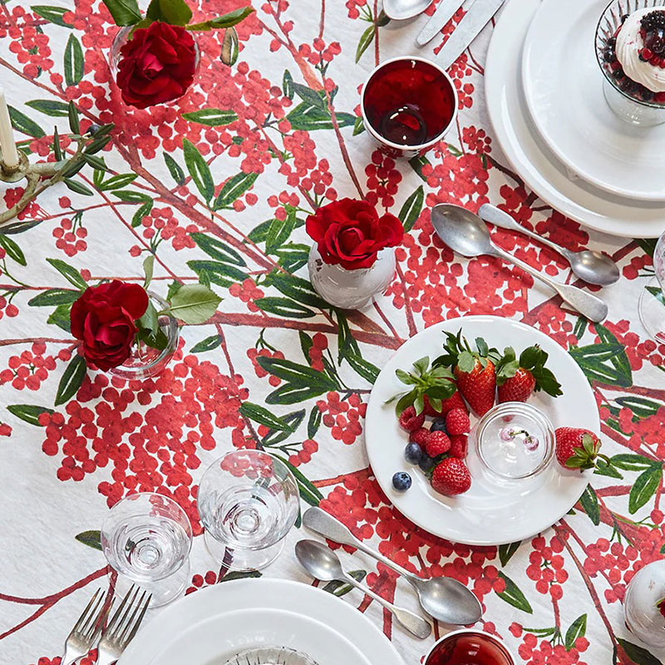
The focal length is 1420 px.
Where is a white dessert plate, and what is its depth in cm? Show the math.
Position in the image: (481, 499)
Edge pixels: (473, 544), (490, 316)
Size in pixels = √((490 − 473)² + (544 − 316)²) = 229 px
Real size ≈ 20.7 cm
Depth = focal length × real size / size in pixels = 1420 × 20.7 / 229 = 128.4 cm
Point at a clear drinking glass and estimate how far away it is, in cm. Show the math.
Position in the image: (248, 508)
Edge pixels: (242, 569), (253, 450)
Size in pixels = √((253 − 242)² + (569 − 450)²) = 120 px
Real size ≈ 10.7 cm
Depth = focal length × real size / size in pixels = 1420 × 10.7 / 120 = 126.6 cm
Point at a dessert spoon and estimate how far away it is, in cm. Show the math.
Position in the image: (427, 590)
Edge pixels: (304, 514), (479, 618)
Size in pixels = √((479 − 304)² + (618 − 514)²) = 204 px
Real size ≈ 18.3 cm
Depth = focal length × real size / size in pixels = 1420 × 18.3 / 204 = 127.4 cm
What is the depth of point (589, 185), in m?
1.338
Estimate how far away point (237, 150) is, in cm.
134.2
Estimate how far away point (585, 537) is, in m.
1.310
